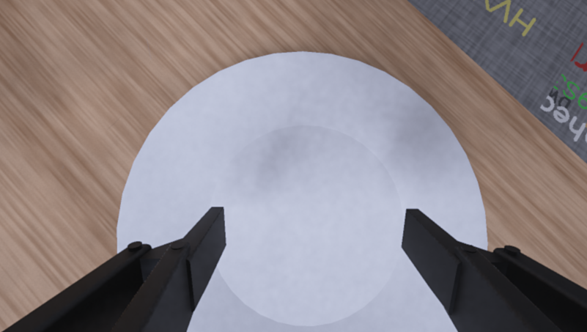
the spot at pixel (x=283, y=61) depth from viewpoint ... 7 in
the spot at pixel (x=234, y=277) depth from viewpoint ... 7 in
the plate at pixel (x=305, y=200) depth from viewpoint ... 7 in
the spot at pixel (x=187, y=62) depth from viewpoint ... 8 in
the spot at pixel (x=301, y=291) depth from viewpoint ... 7 in
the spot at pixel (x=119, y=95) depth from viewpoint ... 7 in
